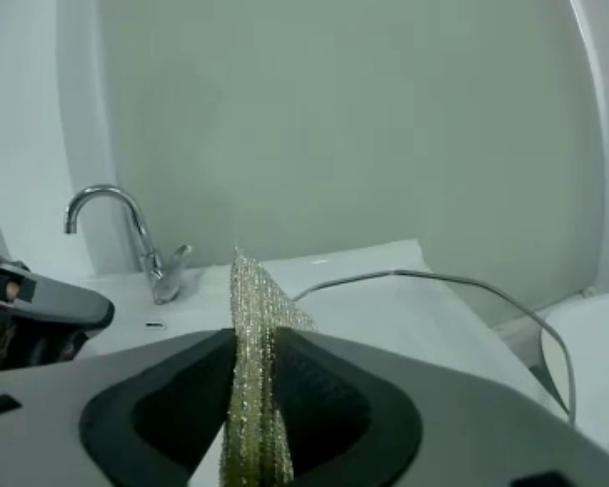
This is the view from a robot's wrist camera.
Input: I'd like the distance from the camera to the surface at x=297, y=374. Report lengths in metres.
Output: 0.095 m
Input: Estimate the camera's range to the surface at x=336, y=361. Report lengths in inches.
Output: 3.3 in
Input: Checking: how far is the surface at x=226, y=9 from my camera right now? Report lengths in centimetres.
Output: 45.7 cm
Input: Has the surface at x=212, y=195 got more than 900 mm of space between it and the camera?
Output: No
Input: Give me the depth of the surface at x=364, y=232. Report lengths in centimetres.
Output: 63.7 cm
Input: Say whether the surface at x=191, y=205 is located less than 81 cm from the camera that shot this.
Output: Yes
